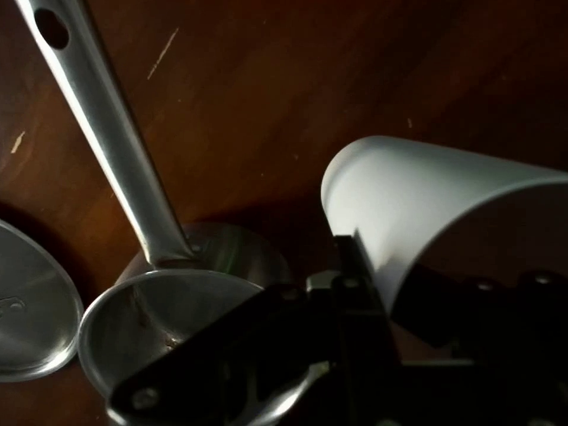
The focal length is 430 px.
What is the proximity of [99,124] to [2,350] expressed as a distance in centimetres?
31.7

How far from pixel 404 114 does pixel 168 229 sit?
166 millimetres

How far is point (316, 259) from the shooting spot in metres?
0.341

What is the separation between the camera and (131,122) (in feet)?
0.641

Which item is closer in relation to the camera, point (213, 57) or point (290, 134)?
point (213, 57)

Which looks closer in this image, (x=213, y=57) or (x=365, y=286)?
(x=365, y=286)

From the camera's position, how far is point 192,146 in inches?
11.62

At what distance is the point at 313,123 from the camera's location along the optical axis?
28.6cm

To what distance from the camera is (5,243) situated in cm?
33.2

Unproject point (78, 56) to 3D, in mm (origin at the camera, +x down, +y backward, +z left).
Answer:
(-60, -167, 79)

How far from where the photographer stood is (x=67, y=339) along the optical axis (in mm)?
388

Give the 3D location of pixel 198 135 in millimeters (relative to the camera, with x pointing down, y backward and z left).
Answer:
(-52, -292, 57)

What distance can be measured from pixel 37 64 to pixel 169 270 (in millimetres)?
154

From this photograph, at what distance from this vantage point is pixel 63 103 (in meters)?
0.282

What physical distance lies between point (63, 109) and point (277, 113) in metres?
0.140

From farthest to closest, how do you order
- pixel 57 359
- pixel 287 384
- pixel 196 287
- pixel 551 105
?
1. pixel 57 359
2. pixel 196 287
3. pixel 551 105
4. pixel 287 384

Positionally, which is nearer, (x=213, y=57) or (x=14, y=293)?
(x=213, y=57)

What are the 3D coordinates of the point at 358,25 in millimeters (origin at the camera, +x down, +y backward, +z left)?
(-111, -257, -44)

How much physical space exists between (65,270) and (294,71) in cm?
24.1

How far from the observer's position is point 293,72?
271 mm

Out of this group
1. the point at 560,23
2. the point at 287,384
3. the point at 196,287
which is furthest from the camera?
the point at 196,287

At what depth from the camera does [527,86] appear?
0.273 metres

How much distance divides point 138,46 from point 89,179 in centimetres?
10.3
